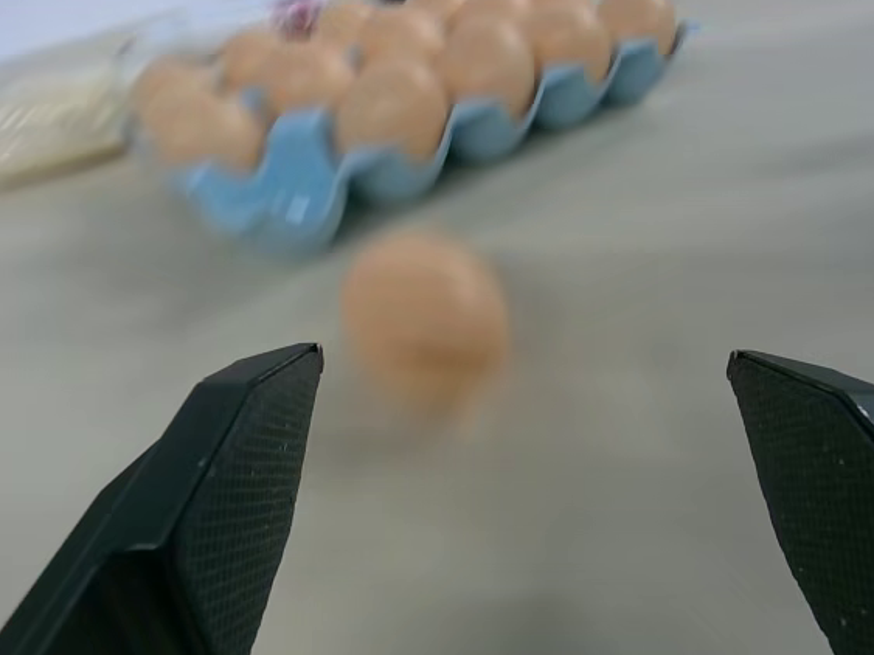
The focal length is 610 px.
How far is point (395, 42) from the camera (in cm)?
25.2
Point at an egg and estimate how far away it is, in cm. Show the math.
Pixel: (396, 106)
Opposite edges: (339, 102), (448, 113)
Span in pixels = sqrt((448 - 339)^2 + (113 - 102)^2) = 110 px
Real span ≈ 3.9 cm
Depth = focal length * real span / span in pixels = 610 * 3.9 / 110 = 21.6 cm
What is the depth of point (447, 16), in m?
0.281
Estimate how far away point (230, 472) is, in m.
0.067
